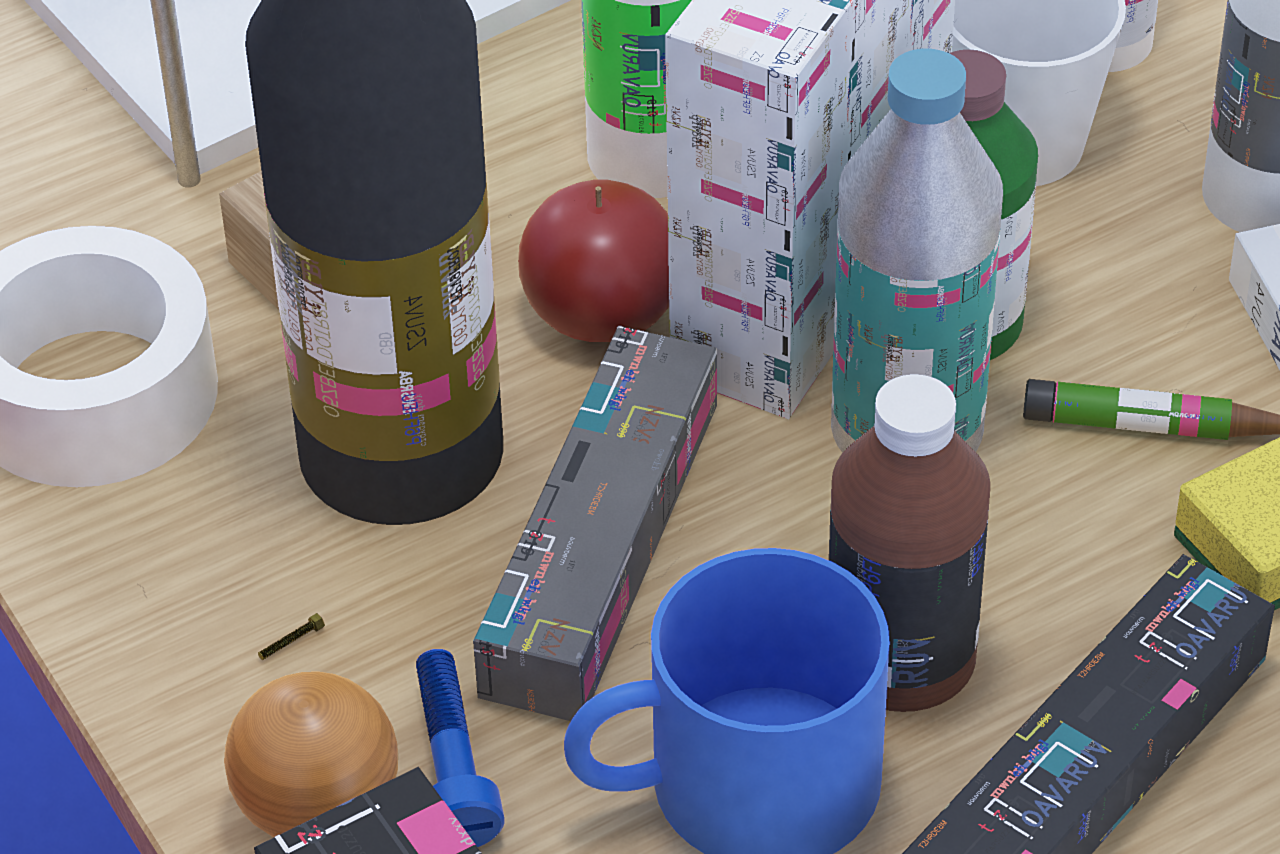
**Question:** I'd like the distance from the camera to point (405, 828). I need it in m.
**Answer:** 1.23 meters

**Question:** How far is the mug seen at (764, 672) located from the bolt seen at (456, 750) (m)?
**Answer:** 0.13 meters

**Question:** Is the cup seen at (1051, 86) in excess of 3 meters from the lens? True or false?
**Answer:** False

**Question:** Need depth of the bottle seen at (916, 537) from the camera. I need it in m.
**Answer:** 1.34 meters

